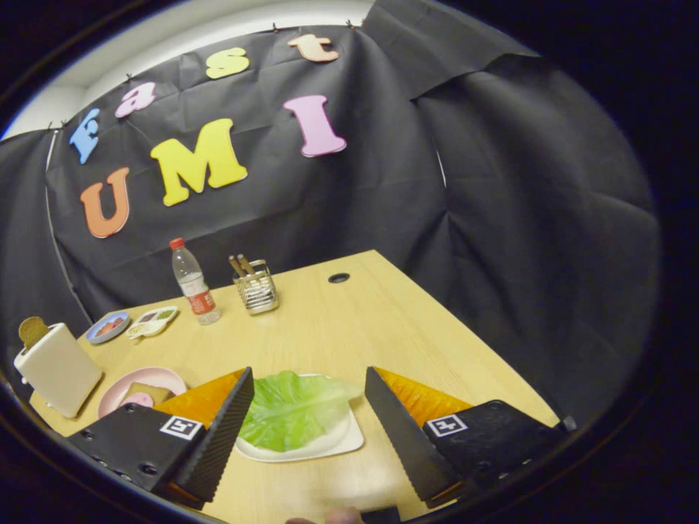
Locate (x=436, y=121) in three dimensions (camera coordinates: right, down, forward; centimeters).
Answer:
(33.9, -57.8, 65.4)

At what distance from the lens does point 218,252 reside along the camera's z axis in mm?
780

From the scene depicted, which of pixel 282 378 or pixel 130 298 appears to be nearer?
pixel 282 378

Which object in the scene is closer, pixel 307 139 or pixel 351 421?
pixel 351 421

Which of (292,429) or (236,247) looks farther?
(236,247)

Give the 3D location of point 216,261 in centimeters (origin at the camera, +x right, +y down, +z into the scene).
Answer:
(-49.8, -0.3, 78.6)

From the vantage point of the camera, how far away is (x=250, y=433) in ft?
0.485

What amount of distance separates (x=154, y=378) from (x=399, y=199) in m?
0.941

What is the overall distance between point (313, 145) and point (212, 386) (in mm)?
857

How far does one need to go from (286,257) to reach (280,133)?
0.543m

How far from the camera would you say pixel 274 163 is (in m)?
0.739

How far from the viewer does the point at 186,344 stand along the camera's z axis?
38.7 cm

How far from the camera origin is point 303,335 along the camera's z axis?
0.395 metres

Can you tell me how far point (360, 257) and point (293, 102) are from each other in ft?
2.325

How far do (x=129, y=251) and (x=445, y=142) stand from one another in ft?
4.359

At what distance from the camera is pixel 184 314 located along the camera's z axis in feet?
1.756

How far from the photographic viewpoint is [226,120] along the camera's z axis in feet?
2.079

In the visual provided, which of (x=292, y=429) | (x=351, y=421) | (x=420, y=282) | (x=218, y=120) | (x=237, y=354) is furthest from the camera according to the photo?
(x=420, y=282)

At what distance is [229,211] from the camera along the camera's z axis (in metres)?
0.755

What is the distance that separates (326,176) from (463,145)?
20.06 inches

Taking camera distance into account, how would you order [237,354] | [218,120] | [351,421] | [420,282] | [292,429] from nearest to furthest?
[292,429], [351,421], [237,354], [218,120], [420,282]

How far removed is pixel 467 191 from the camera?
0.700 metres

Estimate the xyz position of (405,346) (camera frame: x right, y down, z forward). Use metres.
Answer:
(0.086, 0.141, 0.317)
